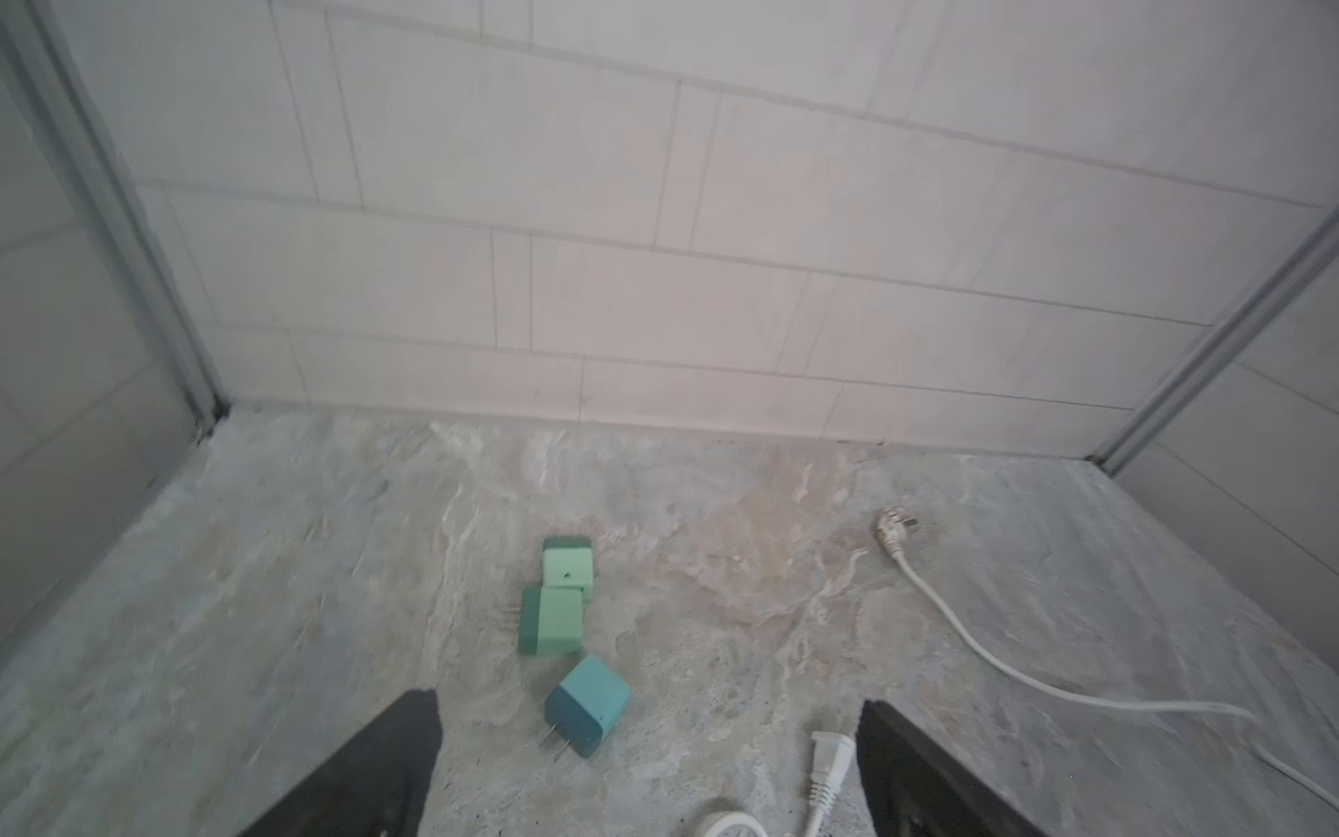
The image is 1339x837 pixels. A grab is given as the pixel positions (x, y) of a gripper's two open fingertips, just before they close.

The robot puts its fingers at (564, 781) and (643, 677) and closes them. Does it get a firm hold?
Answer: Yes

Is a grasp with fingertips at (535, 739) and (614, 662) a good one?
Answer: Yes

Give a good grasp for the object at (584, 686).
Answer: [[554, 677], [624, 744]]

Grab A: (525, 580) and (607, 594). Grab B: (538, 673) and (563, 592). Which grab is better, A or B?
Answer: A

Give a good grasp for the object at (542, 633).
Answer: [[516, 590], [603, 603]]

